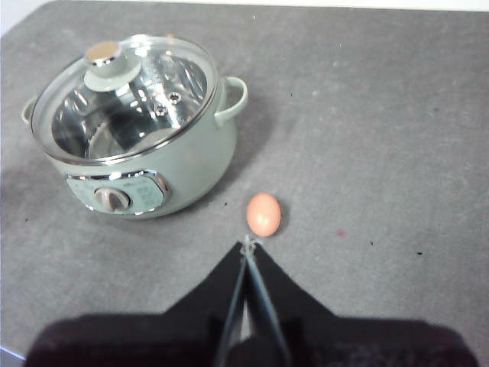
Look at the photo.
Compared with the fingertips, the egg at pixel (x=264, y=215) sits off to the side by 1.8 centimeters right.
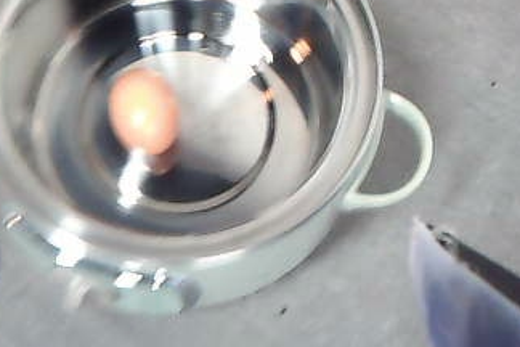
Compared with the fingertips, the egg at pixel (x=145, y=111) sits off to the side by 4.5 centimeters left.
